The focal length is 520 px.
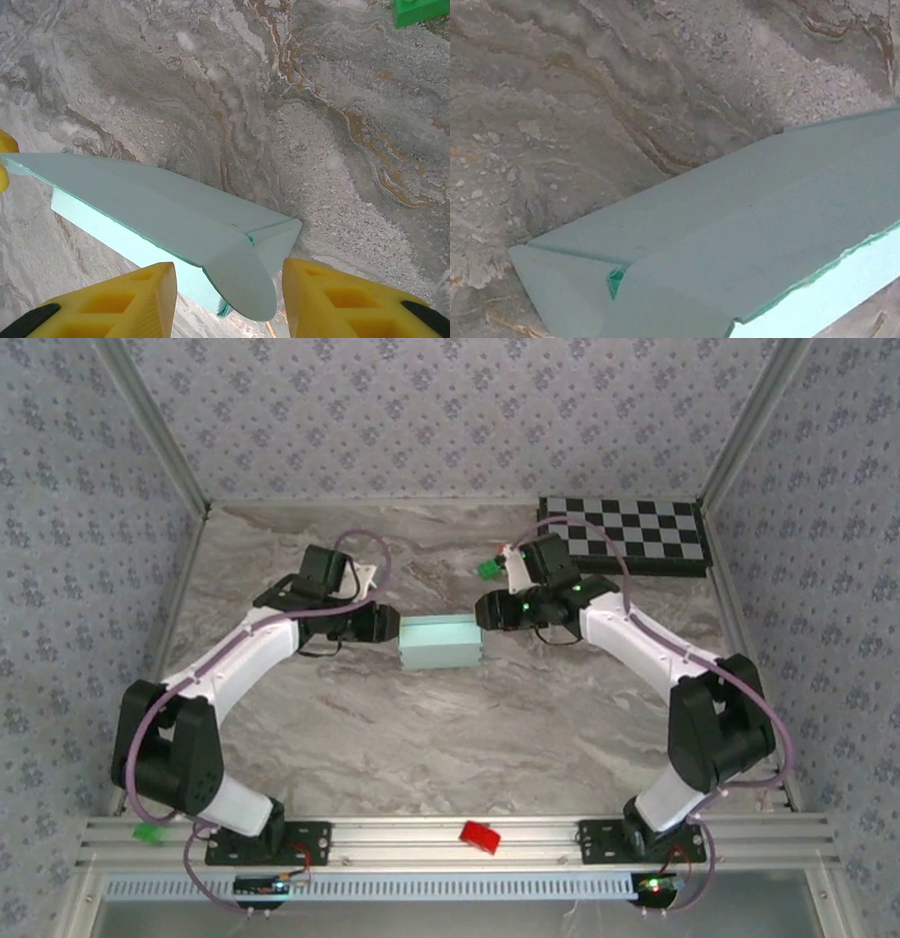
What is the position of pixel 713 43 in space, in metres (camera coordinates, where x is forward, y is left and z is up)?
(0.265, -0.019, 0.063)

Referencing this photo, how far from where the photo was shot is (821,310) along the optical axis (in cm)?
14.2

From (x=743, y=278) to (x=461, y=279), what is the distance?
136 mm

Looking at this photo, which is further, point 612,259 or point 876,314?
point 876,314

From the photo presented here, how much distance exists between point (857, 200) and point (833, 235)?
20mm

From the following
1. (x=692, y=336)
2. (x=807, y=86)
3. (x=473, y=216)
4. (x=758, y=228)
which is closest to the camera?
(x=692, y=336)

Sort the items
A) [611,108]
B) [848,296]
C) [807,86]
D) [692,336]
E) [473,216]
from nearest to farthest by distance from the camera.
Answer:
[692,336] → [848,296] → [473,216] → [611,108] → [807,86]

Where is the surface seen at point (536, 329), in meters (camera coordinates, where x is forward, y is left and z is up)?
(0.204, 0.056, -0.066)

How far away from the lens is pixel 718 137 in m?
0.260

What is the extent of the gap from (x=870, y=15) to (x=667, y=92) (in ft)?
0.512

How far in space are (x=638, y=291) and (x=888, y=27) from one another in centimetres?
28.8

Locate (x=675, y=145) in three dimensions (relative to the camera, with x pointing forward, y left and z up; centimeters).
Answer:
(24.7, 0.0, 1.1)

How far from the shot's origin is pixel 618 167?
0.756 ft

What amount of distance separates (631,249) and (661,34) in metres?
0.146

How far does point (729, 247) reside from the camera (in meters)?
0.113

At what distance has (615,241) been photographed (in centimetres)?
14.8

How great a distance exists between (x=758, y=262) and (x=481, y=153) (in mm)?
138

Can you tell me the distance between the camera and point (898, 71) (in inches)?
13.07

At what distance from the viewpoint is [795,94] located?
0.944 ft

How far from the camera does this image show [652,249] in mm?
124

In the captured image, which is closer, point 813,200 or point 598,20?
point 813,200

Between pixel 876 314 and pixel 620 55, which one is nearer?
pixel 620 55

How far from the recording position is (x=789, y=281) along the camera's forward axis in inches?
3.68
